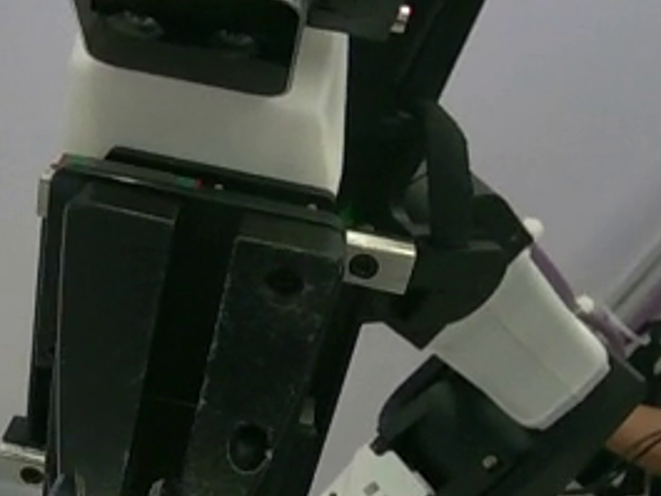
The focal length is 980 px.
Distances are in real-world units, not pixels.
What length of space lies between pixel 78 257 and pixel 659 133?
0.64m

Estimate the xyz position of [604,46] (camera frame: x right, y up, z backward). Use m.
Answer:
(0.183, 0.134, -0.723)

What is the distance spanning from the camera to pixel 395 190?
0.31 m

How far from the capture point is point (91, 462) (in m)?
0.19

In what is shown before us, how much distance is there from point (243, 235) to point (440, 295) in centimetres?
14.9

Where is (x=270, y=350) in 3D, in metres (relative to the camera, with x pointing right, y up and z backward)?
(-0.012, -0.020, -0.191)

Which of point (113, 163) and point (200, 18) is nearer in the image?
point (200, 18)

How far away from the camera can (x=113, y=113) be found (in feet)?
0.66

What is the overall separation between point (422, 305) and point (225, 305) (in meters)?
0.14

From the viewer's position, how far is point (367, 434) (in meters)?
0.84

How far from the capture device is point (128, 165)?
20.1 cm

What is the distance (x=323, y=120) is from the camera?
0.671 ft

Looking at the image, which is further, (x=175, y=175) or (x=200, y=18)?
(x=175, y=175)

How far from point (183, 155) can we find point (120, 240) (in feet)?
0.09

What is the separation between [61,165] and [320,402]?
8.4 cm

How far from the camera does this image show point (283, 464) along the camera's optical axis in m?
0.22

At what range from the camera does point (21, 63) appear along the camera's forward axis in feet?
2.24

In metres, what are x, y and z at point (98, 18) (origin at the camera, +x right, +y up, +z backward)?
(-0.042, 0.042, -0.179)

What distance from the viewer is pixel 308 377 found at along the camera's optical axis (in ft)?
0.63

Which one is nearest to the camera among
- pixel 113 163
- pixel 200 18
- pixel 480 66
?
pixel 200 18

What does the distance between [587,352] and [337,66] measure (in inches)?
12.68

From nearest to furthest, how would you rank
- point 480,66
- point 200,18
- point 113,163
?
point 200,18
point 113,163
point 480,66
